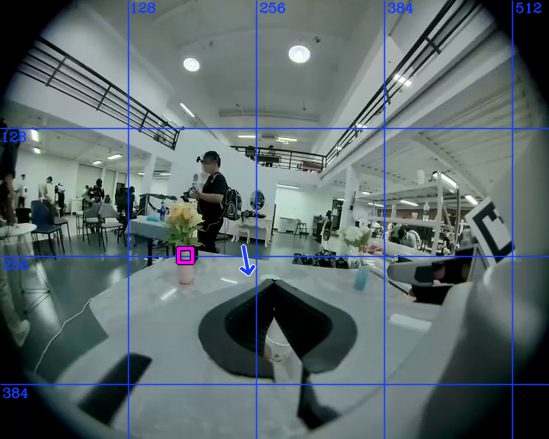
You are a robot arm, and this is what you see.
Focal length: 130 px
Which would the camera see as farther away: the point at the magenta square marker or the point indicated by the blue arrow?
point indicated by the blue arrow
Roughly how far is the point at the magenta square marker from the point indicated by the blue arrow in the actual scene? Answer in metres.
0.29
